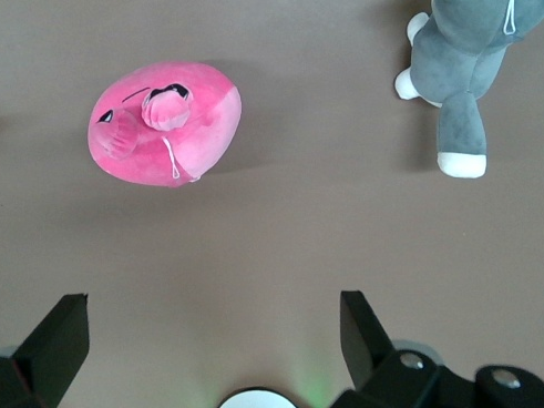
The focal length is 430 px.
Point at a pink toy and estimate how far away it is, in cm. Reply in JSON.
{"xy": [163, 124], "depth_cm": 41.1}
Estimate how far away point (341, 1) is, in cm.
55.7
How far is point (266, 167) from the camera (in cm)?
61.0
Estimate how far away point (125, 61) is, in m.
0.582
